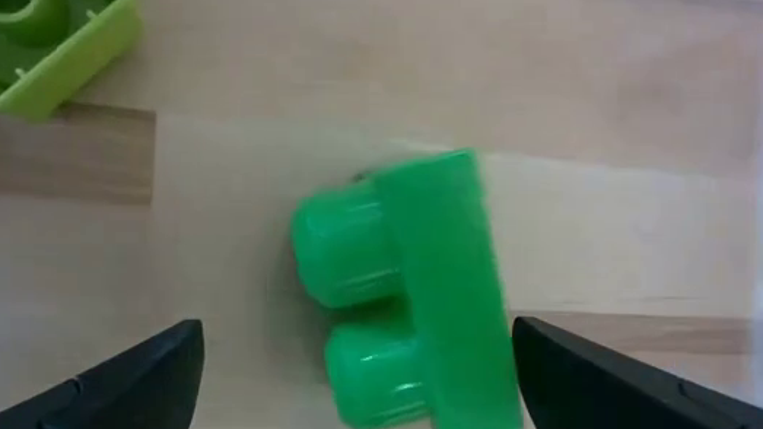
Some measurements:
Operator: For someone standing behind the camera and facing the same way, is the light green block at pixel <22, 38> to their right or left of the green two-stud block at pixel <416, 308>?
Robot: left
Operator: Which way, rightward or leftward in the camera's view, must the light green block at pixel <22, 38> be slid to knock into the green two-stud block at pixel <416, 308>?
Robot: rightward
